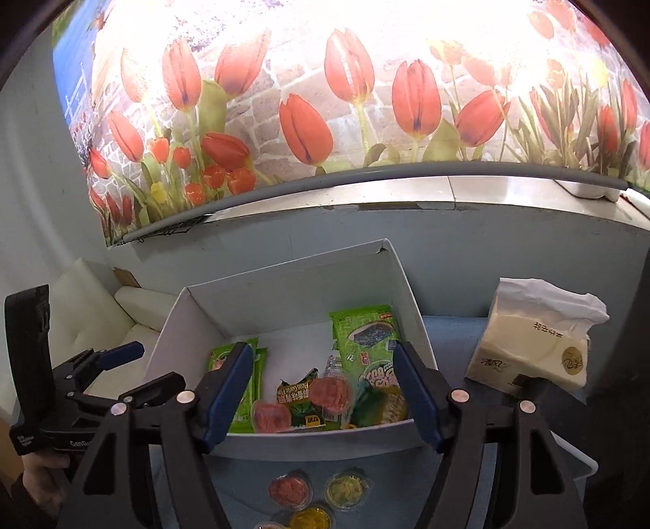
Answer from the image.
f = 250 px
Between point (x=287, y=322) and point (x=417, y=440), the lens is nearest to point (x=417, y=440).
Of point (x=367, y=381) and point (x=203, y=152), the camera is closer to point (x=367, y=381).
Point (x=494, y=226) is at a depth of 28.7 cm.
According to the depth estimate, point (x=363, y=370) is 25.6 cm from the camera.
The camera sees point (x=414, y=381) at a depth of 8.8 cm.
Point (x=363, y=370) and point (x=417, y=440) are 9.9 cm apart.
